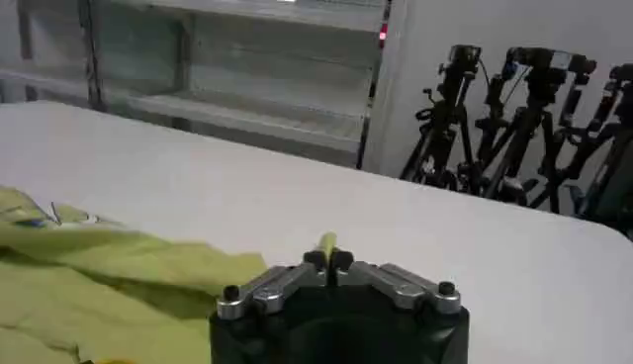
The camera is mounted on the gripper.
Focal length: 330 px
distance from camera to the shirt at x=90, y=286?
The camera sees the shirt at x=90, y=286 at a depth of 26.5 centimeters.
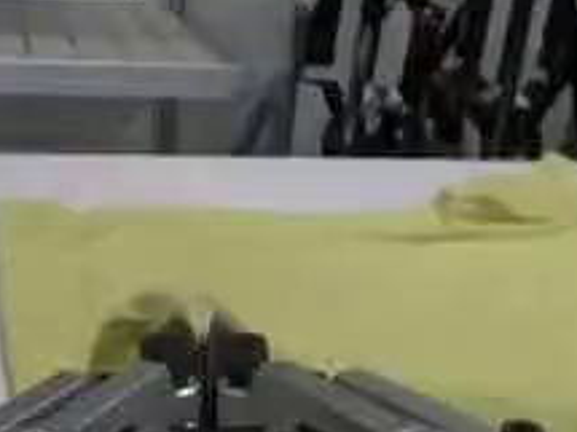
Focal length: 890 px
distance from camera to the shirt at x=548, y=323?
The camera sees the shirt at x=548, y=323 at a depth of 43.9 centimeters.
